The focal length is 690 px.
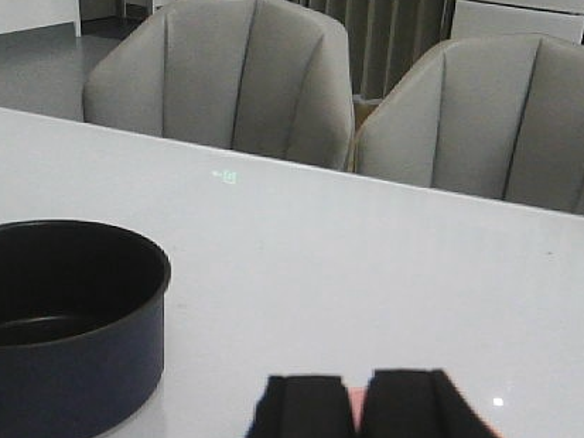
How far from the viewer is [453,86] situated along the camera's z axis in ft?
3.639

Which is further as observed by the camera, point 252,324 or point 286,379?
point 252,324

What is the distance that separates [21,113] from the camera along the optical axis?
1090mm

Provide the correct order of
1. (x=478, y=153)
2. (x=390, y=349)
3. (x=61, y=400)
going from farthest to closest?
(x=478, y=153) → (x=390, y=349) → (x=61, y=400)

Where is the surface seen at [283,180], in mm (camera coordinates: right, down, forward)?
(-11, -50, 896)

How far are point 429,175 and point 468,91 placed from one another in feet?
0.492

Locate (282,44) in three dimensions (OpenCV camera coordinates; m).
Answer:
(-0.016, -0.296, 1.192)

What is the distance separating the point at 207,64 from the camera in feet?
4.043

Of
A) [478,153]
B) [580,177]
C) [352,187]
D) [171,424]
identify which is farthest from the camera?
[478,153]

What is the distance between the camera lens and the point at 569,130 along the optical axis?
105.0 centimetres

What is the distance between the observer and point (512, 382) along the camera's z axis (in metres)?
0.529

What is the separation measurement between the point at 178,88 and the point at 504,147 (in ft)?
1.858

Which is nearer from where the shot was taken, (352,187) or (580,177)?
(352,187)

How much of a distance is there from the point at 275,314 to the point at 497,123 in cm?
65.4

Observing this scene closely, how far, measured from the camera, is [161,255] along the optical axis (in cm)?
50.3

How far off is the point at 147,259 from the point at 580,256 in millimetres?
471

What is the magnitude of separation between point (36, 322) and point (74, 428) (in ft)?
0.478

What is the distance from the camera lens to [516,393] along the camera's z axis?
0.517m

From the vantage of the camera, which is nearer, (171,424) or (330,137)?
(171,424)

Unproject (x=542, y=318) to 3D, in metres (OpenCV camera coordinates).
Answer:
(0.228, 0.091, 0.615)

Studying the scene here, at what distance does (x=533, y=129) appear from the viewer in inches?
42.69

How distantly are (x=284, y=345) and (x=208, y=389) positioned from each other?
0.079 metres

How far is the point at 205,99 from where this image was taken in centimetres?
124.1
